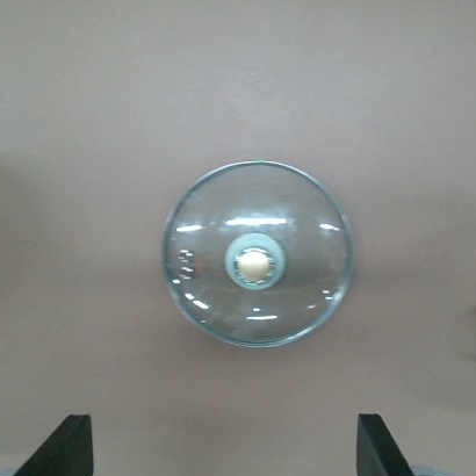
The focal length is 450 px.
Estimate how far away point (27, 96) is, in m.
0.546
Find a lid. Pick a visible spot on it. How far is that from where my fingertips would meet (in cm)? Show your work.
Where the fingertips would meet: pixel (226, 424), depth ≈ 16.4 cm
Lid: pixel (257, 240), depth ≈ 56.8 cm
Ahead = object depth − fingertip depth = 56.8 − 16.4 = 40.4 cm
Right of the fingertips ≈ 1.4 cm
Down from the fingertips ≈ -8.0 cm
Total distance = √(ahead² + right² + down²) = √(40.4² + 1.4² + (-8.0)²) = 41.2 cm
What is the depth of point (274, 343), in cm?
58.9
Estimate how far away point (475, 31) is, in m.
0.522
